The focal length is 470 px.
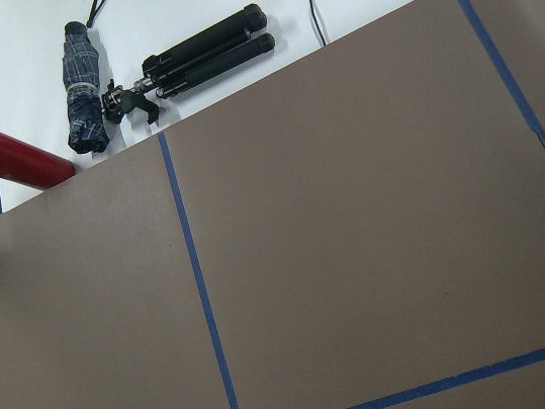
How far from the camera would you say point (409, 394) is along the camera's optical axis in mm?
460

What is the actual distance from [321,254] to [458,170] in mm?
169

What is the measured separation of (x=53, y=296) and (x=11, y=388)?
0.134 m

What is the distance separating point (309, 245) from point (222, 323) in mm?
136

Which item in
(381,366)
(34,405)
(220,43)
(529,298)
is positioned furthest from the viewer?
(220,43)

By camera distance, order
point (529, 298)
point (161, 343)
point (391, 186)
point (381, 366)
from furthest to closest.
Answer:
point (161, 343)
point (391, 186)
point (381, 366)
point (529, 298)

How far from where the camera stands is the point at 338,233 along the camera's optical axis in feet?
1.707

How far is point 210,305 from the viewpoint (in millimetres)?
554

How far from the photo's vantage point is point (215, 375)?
53.3 cm

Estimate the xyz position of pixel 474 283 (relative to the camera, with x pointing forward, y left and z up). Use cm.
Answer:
(46.2, -19.9, -7.8)

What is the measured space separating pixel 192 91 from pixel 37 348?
433 mm

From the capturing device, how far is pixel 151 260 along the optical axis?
1.950ft

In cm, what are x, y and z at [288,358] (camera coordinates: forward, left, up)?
(50.9, -1.8, -16.8)

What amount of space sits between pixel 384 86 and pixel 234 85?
0.872 ft

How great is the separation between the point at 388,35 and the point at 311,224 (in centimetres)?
23.6

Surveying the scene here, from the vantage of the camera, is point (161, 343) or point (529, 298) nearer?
point (529, 298)

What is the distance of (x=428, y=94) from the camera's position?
52.0cm

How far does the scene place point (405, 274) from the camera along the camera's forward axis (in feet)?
1.594

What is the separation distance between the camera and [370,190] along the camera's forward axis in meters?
0.518

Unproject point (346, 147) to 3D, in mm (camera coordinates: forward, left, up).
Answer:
(539, -84, 65)

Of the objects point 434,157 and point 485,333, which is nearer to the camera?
point 485,333

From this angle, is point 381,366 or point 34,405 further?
point 34,405

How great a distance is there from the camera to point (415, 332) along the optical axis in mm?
471
